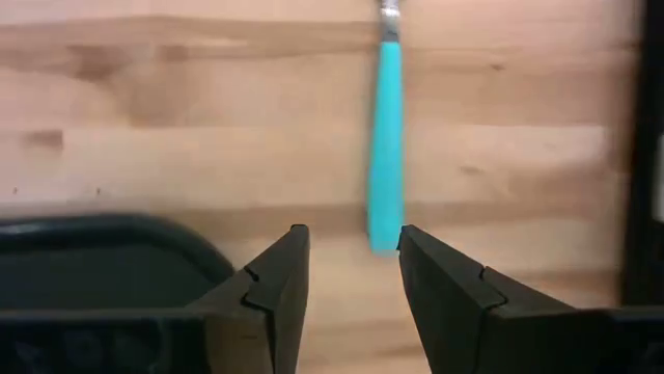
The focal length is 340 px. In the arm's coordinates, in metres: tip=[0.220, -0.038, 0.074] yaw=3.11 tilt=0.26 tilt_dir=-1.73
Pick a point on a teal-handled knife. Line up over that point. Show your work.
Teal-handled knife: at (386, 208)
Where the gripper would land: (344, 203)
Offset right in the image ~ 0.023 m
Offset up in the image ~ -0.001 m
Image right, in the arm's axes = (cos(yaw), sin(yaw)) = (cos(3.11), sin(3.11)) = (-1.000, 0.032)
Image up, in the arm's axes = (-sin(yaw), cos(yaw)) = (-0.032, -1.000)
Move = offset right * image right + offset up * image up = 0.023 * (-1.000, 0.032) + (-0.001) * (-0.032, -1.000) = (-0.023, 0.002) m
New position = tip + move = (0.220, -0.038) + (-0.023, 0.002) = (0.197, -0.036) m
Length of the move = sqrt((-0.023)**2 + 0.002**2) = 0.023 m
Lined up before moving (within 0.02 m)? 0.023 >= 0.02, so no
